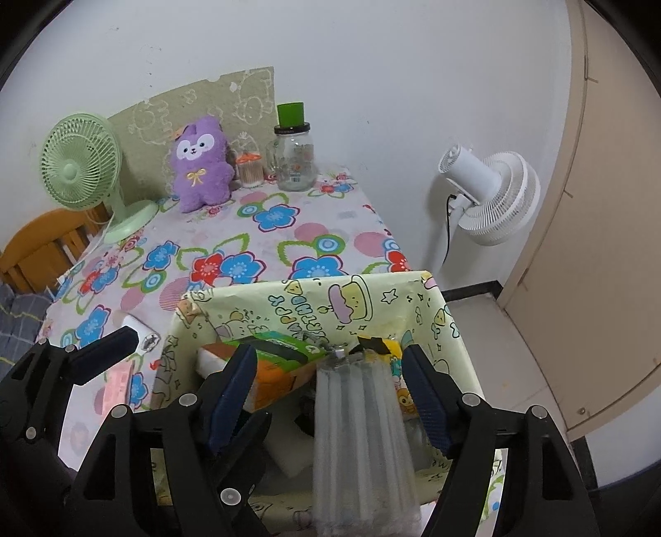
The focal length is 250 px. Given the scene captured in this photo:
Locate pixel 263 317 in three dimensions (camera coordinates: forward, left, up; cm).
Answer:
(19.3, 5.1, -2.6)

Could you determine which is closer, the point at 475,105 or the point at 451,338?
the point at 451,338

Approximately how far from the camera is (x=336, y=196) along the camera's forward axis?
0.482 m

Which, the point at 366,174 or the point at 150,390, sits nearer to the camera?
the point at 150,390

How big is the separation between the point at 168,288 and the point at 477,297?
1.386 m

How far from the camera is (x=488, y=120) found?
54.4 cm

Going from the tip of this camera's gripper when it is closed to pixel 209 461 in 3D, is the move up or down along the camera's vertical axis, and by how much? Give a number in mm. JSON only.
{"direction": "down", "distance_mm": 22}

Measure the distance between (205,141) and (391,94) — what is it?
1.509ft

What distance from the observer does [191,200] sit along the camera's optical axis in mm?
461

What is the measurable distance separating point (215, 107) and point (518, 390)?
1.488 meters

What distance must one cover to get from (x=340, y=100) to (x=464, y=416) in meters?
0.648

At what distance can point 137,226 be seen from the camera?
0.452 m

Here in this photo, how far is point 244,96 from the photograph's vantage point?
45.1cm

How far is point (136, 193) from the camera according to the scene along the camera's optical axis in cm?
53.4

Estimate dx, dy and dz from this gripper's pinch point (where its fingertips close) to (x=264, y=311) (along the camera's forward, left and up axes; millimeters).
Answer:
(60, 50, 15)

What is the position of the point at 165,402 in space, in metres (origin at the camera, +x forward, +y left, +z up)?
(0.120, 0.100, -0.073)

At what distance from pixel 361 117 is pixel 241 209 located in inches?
14.76

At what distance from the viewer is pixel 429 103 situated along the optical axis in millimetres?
514

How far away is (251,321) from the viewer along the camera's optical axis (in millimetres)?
197

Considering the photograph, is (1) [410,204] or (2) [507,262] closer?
(1) [410,204]

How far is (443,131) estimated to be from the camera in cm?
57.6

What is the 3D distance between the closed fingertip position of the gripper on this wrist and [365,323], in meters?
0.084

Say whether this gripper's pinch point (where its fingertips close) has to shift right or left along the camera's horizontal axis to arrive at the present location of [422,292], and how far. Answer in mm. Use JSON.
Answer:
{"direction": "right", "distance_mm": 71}

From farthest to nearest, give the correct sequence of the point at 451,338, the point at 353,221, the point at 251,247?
the point at 353,221 → the point at 251,247 → the point at 451,338

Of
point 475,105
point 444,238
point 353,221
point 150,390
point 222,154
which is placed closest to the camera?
point 150,390

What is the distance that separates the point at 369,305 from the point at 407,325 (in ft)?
0.145

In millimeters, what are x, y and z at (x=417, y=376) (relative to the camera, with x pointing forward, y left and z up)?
(89, -34, -36)
